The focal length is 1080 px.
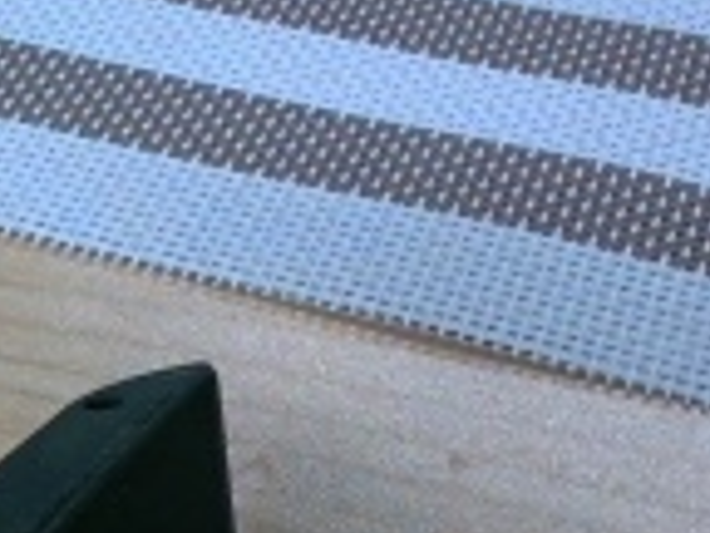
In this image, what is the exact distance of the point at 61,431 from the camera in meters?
0.079

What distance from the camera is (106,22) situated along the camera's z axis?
0.146m

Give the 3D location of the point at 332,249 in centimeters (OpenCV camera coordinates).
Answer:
(-0.2, -0.2, 12.1)

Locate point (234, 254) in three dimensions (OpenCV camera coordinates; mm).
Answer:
(-13, -1, 123)

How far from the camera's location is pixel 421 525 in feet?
0.336

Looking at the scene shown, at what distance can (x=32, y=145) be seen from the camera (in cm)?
13.7

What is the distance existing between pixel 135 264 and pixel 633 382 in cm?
5.6

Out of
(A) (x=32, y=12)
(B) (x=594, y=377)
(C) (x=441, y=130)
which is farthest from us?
(A) (x=32, y=12)

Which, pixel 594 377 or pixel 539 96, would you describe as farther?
pixel 539 96

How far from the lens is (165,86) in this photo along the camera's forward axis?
0.455 ft

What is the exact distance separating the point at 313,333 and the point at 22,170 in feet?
0.138

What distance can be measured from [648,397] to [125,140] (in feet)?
0.225

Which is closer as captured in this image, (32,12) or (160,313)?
(160,313)

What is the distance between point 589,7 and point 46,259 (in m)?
0.071

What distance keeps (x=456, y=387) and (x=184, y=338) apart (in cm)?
3.0

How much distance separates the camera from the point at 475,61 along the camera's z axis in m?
0.133

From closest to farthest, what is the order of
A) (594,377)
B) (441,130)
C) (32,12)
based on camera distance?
(594,377), (441,130), (32,12)

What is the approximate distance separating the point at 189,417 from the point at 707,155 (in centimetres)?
6.8

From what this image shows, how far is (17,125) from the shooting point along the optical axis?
0.139 metres

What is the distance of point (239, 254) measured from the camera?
0.123 m

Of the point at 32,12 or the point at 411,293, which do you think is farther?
the point at 32,12

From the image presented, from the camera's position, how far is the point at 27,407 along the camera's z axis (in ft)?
0.386

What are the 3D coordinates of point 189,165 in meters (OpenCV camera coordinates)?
(-0.018, -0.011, 0.131)
